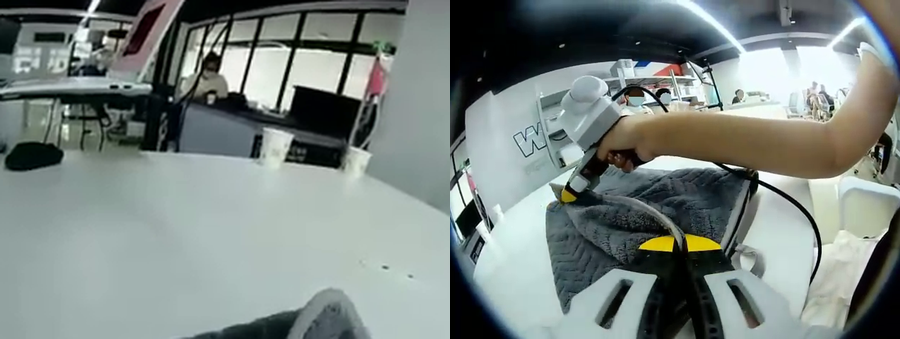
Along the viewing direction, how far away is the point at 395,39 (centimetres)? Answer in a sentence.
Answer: The point at 395,39 sits about 299.3 centimetres away.
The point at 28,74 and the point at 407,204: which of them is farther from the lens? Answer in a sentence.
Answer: The point at 28,74 sits farther back.
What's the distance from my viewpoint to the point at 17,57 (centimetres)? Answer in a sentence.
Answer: It's 466.1 centimetres away.
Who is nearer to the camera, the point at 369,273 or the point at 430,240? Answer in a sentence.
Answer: The point at 369,273 is nearer.
